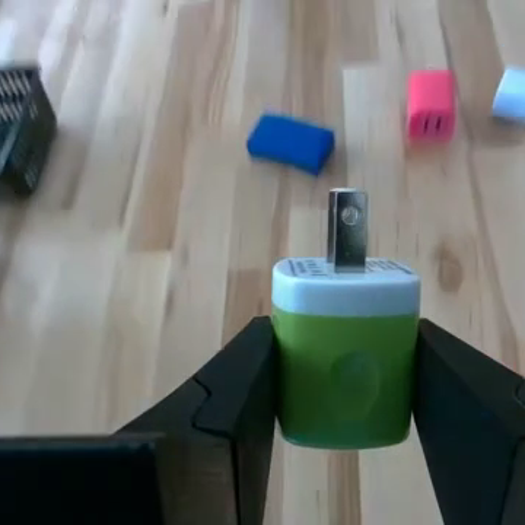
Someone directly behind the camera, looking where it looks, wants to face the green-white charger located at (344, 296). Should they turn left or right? right
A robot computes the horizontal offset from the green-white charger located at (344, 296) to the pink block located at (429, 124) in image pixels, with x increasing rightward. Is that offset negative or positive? positive
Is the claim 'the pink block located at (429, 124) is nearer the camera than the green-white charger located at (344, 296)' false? yes
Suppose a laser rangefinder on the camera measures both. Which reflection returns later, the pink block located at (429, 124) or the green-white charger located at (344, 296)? the pink block
